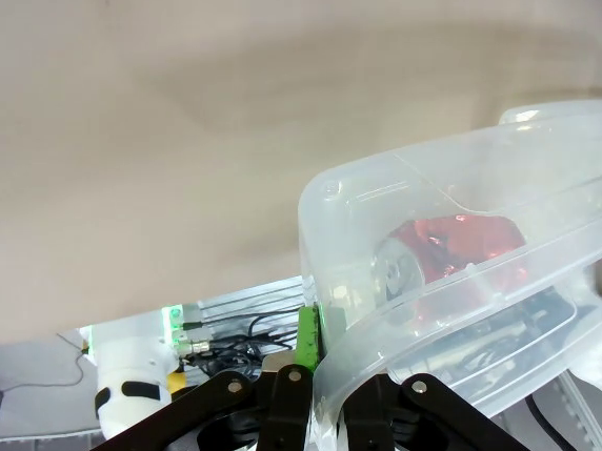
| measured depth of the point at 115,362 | 486 mm |
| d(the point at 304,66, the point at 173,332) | 472 mm |
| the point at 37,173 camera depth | 274 mm |
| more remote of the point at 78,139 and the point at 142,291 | the point at 142,291 |
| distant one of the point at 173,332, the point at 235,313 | the point at 235,313 |
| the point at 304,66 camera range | 289 mm |
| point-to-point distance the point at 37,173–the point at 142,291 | 184 mm |
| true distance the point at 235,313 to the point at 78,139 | 489 mm |
